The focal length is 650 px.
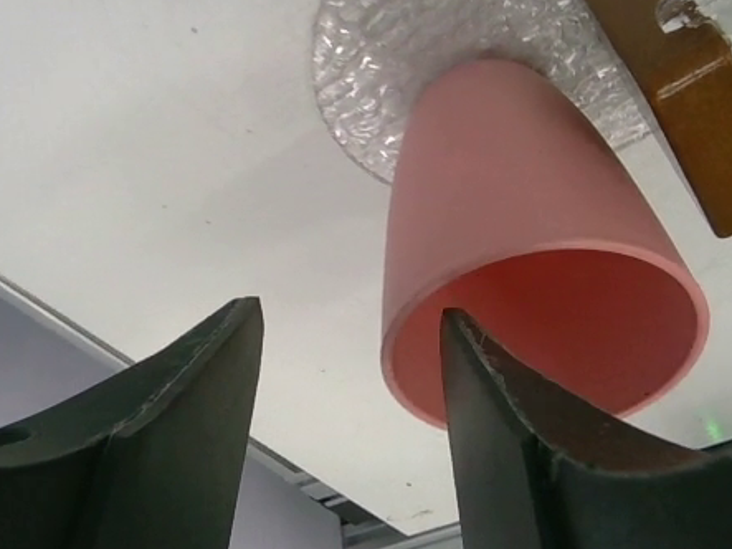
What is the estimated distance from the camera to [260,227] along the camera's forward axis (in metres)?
0.273

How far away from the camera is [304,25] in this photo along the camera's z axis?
0.209 meters

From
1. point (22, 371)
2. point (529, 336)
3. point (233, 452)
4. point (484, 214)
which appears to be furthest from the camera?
point (22, 371)

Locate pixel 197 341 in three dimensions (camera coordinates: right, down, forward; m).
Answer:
(-0.030, 0.012, 0.116)

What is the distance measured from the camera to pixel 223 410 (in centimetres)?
11.6

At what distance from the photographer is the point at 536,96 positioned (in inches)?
7.44

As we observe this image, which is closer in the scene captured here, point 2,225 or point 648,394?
point 648,394

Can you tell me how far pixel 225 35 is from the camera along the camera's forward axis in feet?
0.694

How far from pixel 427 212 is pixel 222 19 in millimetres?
103

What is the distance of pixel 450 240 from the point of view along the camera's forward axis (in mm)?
146

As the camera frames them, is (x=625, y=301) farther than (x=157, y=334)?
No

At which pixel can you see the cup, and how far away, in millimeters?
(506,205), 146 millimeters

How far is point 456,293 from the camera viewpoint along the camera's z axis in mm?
210

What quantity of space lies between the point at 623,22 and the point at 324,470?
0.343m

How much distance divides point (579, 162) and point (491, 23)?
0.073 meters

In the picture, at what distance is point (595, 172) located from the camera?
0.158 m

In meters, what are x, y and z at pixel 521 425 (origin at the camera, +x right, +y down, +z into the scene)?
(0.019, 0.018, 0.080)

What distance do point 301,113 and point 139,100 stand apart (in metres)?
0.058
